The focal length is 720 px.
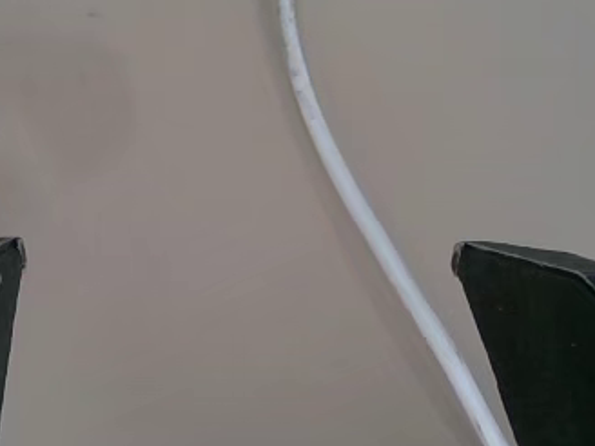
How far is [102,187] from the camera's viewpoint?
0.756 ft

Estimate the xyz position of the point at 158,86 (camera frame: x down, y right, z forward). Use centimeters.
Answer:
(-4.8, -4.9, 24.6)

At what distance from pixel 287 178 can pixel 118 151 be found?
6.0 centimetres

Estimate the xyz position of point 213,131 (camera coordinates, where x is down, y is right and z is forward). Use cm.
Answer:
(-3.2, -3.0, 24.9)

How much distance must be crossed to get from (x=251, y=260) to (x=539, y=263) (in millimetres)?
162

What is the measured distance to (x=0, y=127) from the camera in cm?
22.2

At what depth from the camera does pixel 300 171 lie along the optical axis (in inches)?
10.19

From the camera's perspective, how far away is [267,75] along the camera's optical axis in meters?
0.263

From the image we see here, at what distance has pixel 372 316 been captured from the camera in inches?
10.10

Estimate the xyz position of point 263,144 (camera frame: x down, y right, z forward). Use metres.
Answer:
(-0.028, -0.012, 0.256)

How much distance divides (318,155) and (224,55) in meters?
0.050

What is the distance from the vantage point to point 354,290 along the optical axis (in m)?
0.256

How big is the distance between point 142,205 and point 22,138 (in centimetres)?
4.5

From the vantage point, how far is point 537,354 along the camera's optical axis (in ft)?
0.295

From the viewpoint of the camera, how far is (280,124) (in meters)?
0.260

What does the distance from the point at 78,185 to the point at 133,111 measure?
3.3cm

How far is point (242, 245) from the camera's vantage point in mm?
244

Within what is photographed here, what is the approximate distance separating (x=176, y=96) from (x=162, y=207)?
41mm
